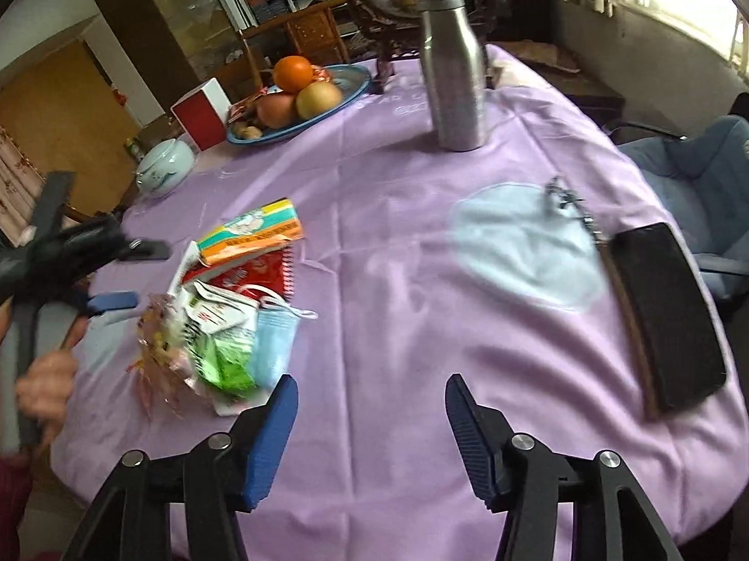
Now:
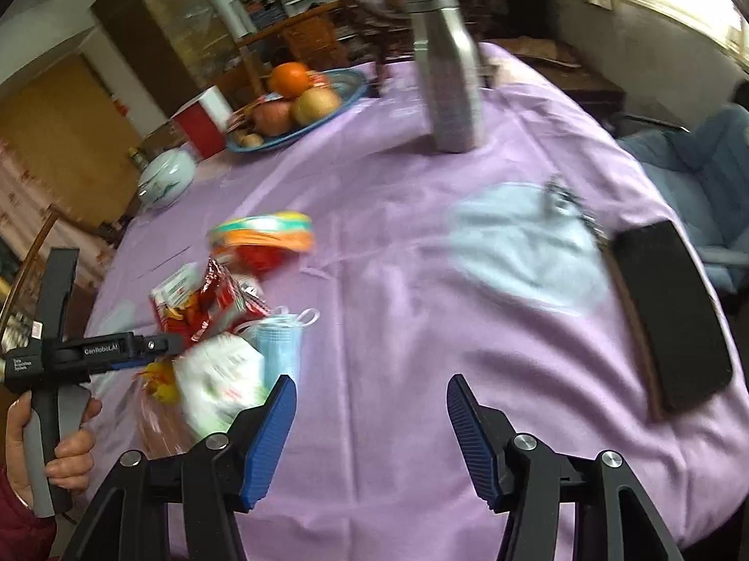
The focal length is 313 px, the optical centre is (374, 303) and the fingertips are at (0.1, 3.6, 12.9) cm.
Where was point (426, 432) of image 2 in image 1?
[424, 427]
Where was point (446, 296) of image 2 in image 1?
[448, 292]
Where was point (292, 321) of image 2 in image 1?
[292, 313]
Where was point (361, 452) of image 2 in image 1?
[359, 447]
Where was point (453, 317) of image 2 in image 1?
[453, 312]
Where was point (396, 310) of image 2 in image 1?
[397, 305]
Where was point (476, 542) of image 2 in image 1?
[475, 537]
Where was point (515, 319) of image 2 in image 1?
[515, 316]
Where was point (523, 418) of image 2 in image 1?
[522, 414]
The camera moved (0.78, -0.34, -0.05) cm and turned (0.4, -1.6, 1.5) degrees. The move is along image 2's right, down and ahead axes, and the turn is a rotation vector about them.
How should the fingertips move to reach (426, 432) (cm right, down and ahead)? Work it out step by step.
Match in image 1: (424, 427)
Lens distortion: too large to triangulate
Estimated depth ≈ 20.3 cm
Right of the camera ≈ 3.6 cm
Down from the camera ≈ 9.0 cm
From the fingertips = (right, down, depth) - fingertips = (3.6, 9.0, 20.3) - (0.1, 3.6, 12.9) = (3.5, 5.4, 7.4) cm
If I closed now, would that point be between the fingertips? no
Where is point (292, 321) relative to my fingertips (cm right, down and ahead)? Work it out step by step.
Match in image 1: (292, 313)
Lens distortion: too large to triangulate
Estimated depth ≈ 26.7 cm
Right of the camera = (x - centre x) · depth / focal length = (292 - 374) · 26.7 / 313 = -7.0 cm
Down from the camera = (y - centre y) · depth / focal length = (321 - 303) · 26.7 / 313 = 1.5 cm
From the fingertips = (right, down, depth) - fingertips = (-7.0, 1.5, 26.7) - (0.1, 3.6, 12.9) = (-7.1, -2.1, 13.8) cm
If I closed now, would that point be between the fingertips? no
